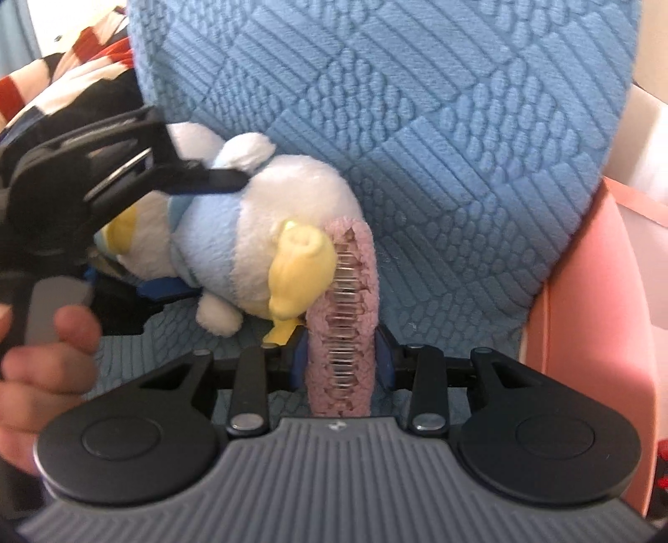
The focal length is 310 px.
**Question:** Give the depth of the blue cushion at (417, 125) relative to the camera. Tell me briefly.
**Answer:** 15.1cm, roughly.

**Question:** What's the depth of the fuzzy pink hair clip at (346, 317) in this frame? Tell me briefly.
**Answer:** The fuzzy pink hair clip at (346, 317) sits about 12.5cm away.

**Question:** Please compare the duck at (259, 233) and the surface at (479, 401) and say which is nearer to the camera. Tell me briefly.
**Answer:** The surface at (479, 401) is closest.

